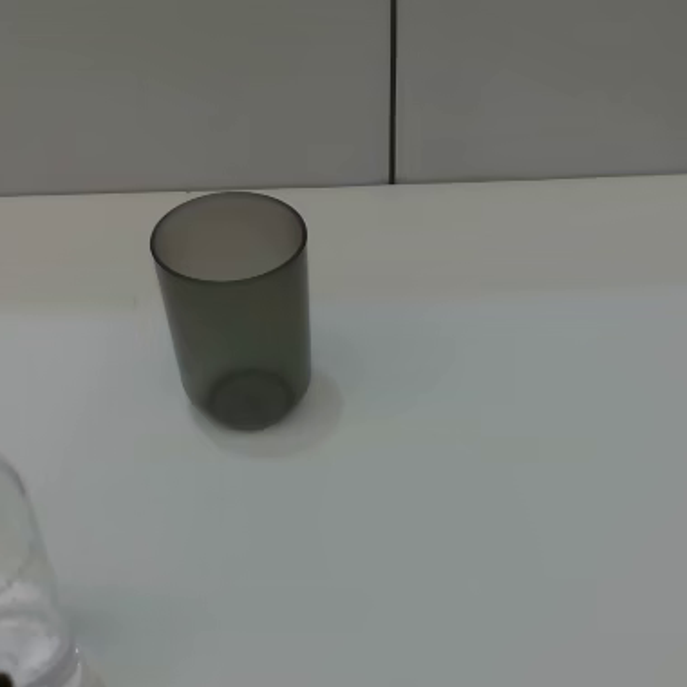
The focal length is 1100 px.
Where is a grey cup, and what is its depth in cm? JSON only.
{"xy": [226, 248], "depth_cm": 53.3}
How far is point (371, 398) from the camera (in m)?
0.576
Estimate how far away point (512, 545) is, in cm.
50.9
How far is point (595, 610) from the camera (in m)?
0.484
